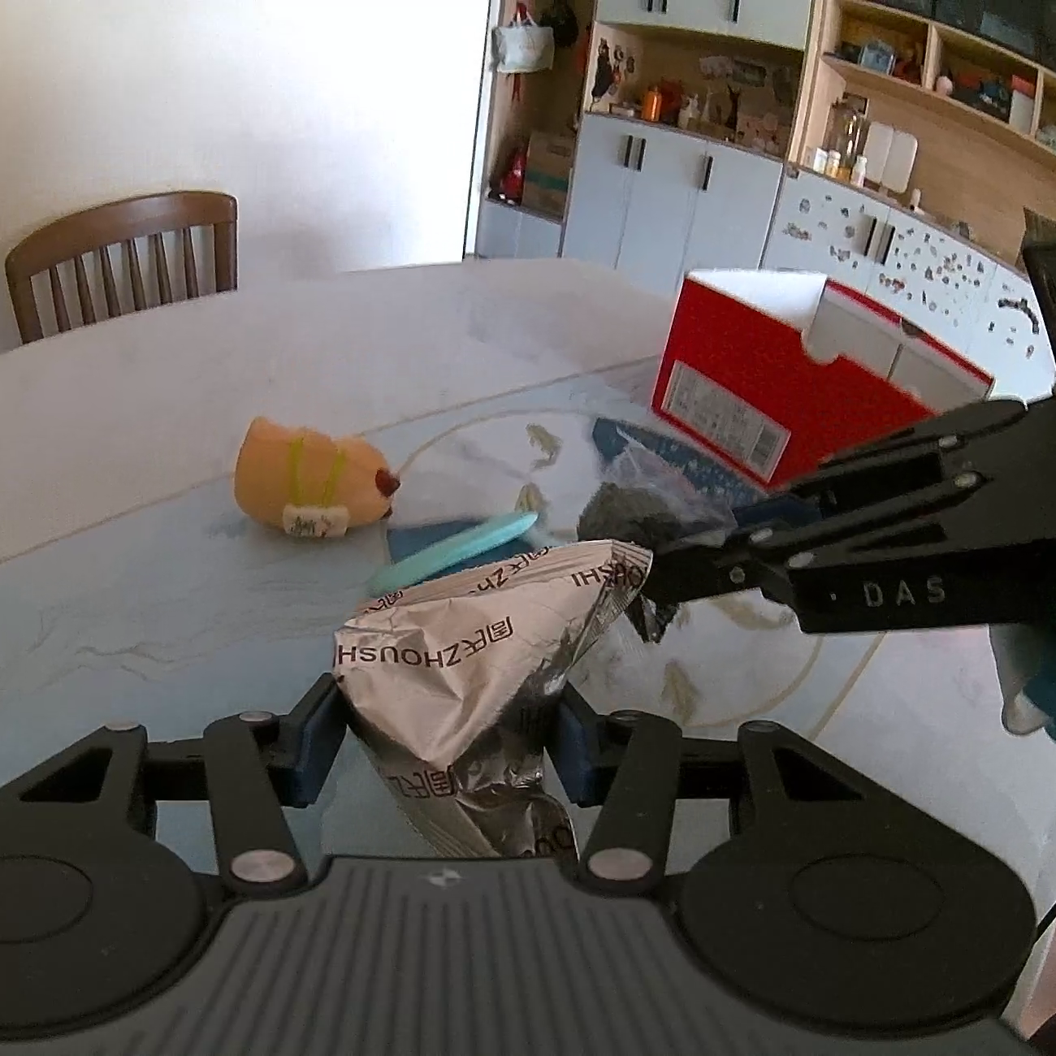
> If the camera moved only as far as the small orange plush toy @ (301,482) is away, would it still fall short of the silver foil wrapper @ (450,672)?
No.
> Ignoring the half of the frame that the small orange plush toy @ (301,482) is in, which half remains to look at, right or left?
Right.
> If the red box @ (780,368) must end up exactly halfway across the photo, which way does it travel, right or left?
Left.
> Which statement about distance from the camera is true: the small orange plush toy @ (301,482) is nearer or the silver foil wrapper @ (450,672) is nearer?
The silver foil wrapper is nearer.
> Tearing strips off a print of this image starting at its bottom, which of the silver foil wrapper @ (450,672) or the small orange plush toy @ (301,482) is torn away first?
The silver foil wrapper.
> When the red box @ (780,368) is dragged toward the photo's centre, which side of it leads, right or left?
Left.
